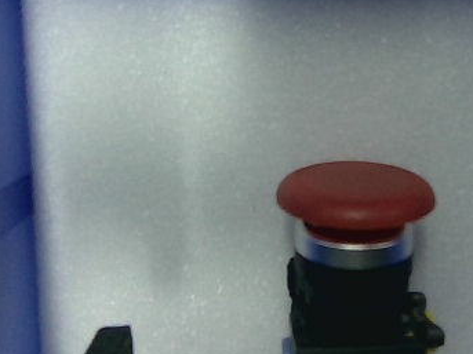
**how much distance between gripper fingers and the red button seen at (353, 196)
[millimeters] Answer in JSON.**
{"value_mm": 40}

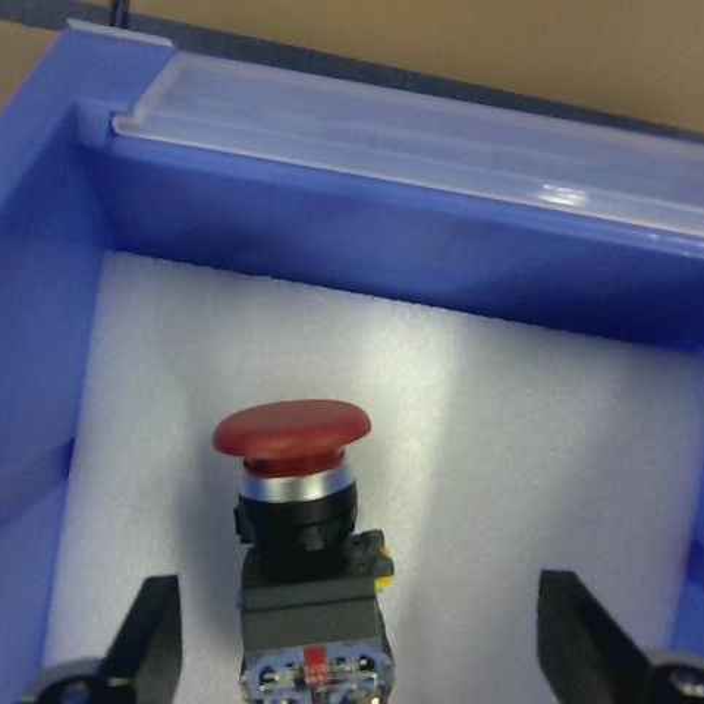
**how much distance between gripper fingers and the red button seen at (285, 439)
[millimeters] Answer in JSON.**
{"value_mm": 41}

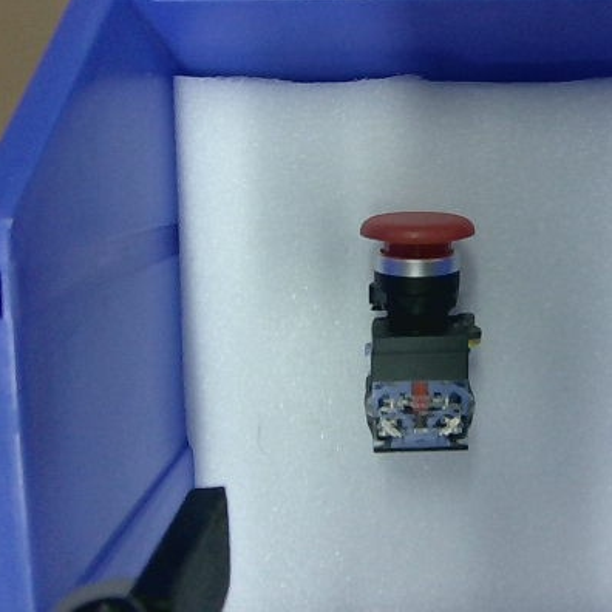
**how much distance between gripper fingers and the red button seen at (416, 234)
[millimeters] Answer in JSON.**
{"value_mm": 91}

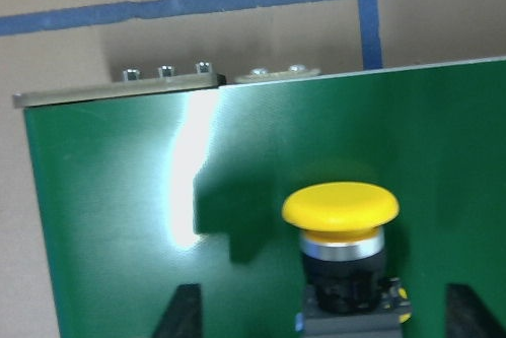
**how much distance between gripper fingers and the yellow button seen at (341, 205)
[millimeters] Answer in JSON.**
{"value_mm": 32}

